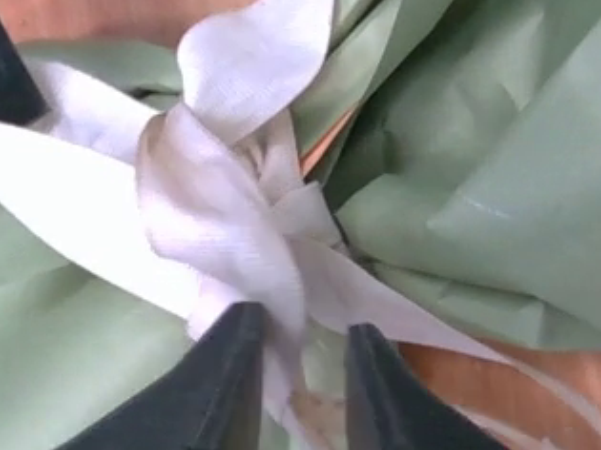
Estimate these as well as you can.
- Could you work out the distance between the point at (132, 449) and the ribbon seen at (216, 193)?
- 3 in.
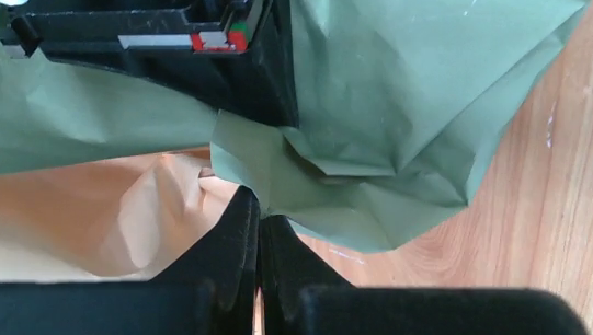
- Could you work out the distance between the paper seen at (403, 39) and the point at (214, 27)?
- 3 in.
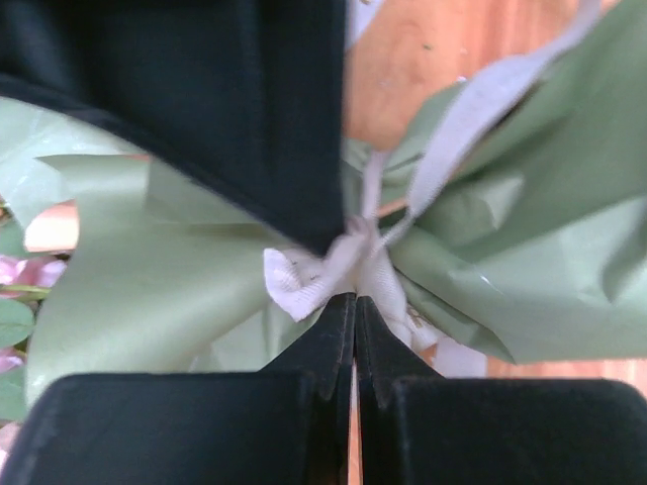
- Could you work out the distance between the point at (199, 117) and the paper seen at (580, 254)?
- 4 in.
